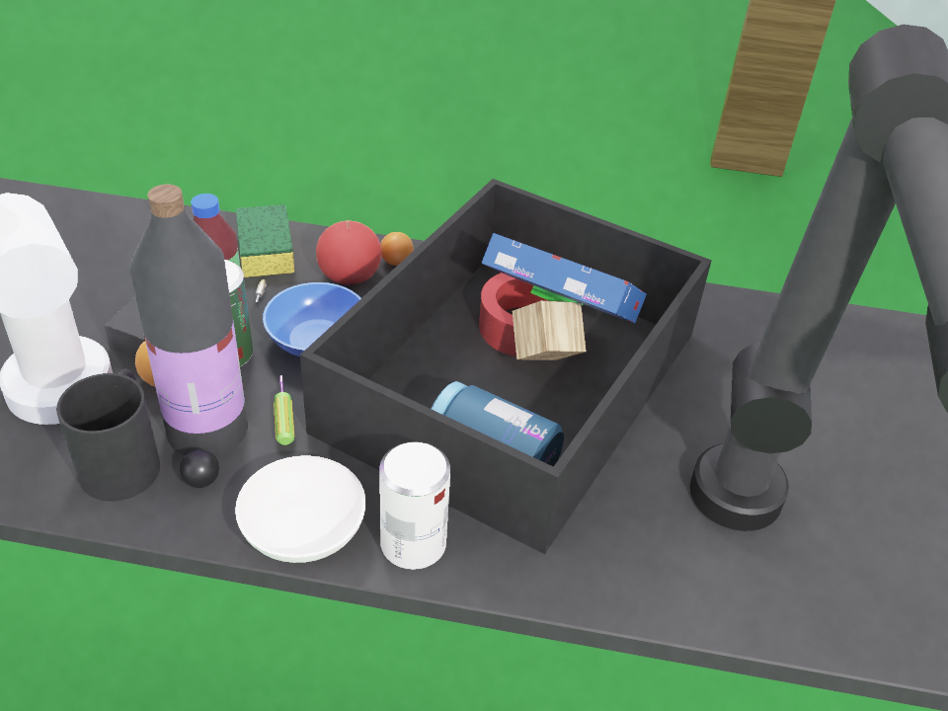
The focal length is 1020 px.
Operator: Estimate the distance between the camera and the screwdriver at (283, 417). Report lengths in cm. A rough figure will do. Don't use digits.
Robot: one hundred thirteen centimetres
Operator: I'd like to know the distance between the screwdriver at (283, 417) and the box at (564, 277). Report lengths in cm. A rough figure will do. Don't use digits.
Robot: thirty-four centimetres
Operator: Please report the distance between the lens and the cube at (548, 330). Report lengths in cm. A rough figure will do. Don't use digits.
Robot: one hundred fourteen centimetres
